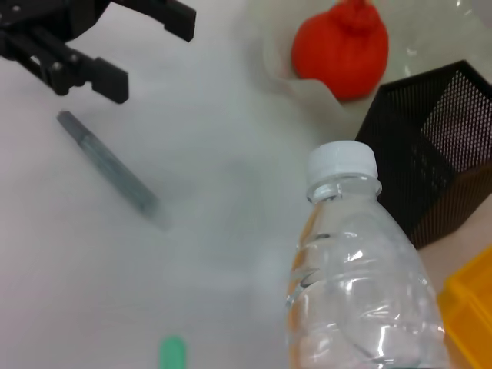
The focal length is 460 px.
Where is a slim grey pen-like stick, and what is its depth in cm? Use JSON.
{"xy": [108, 170], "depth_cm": 35.5}
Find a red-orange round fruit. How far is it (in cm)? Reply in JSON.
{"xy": [340, 50], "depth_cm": 39.8}
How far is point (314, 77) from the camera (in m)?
0.407
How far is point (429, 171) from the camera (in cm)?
26.7
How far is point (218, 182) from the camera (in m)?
0.368
